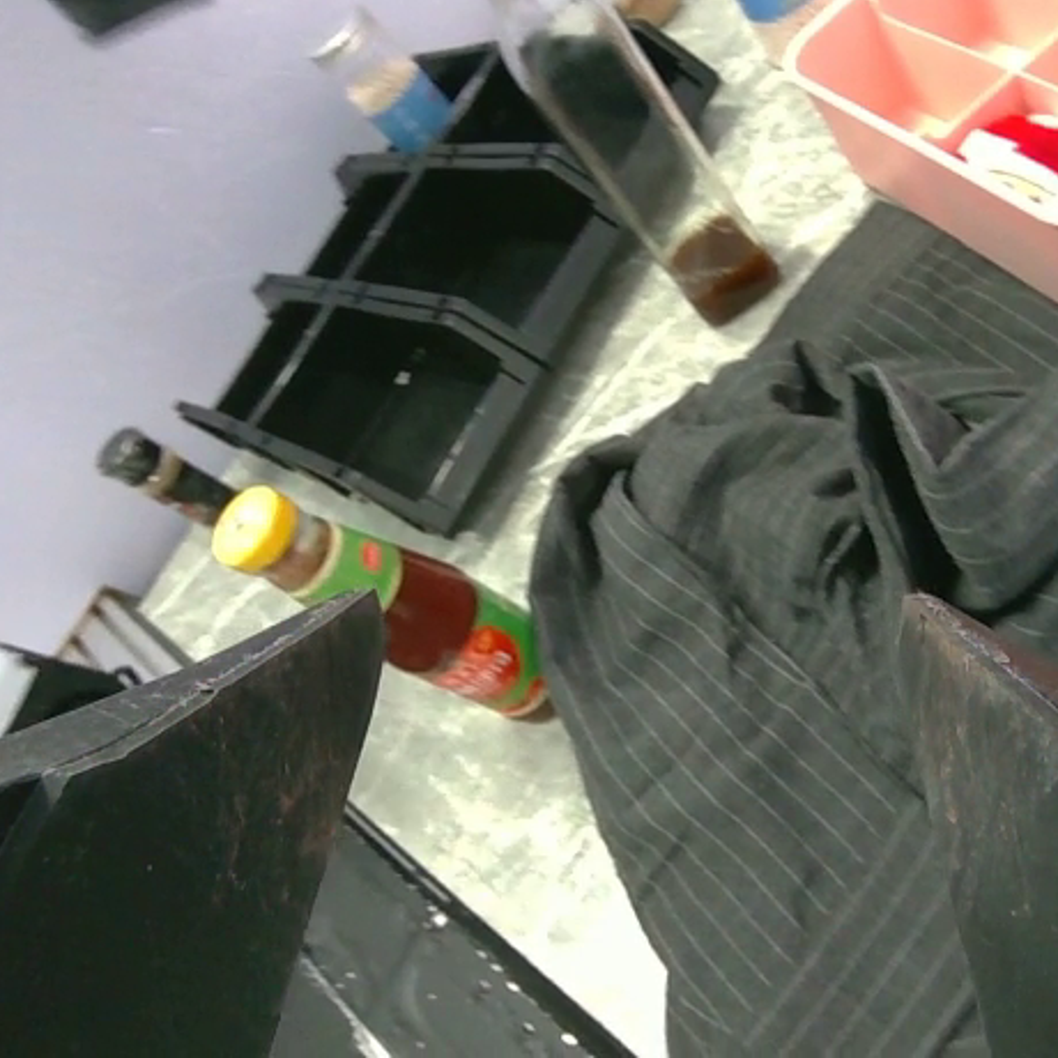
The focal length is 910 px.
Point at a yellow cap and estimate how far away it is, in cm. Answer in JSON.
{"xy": [258, 523], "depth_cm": 34.1}
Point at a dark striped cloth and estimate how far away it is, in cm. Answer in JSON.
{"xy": [932, 431], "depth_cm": 28.9}
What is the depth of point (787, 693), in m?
0.371
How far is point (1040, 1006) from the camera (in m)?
0.091
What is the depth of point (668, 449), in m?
0.428
